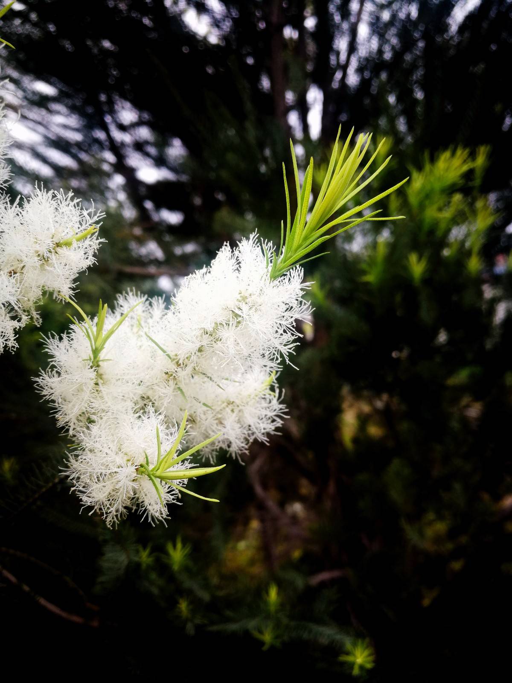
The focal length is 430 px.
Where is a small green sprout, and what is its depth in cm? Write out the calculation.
Position in the image: (327, 204)
Edges: (269, 275), (384, 138)
Size in the image = √((384 − 269)² + (275 − 138)²) = 179 px
Real size ≈ 3.8 cm
Depth = focal length × real size / size in the image = 430 × 3.8 / 179 = 9.1 cm
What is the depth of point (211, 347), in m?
0.102
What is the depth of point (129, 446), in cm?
9.9
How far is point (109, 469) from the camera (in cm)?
9.8
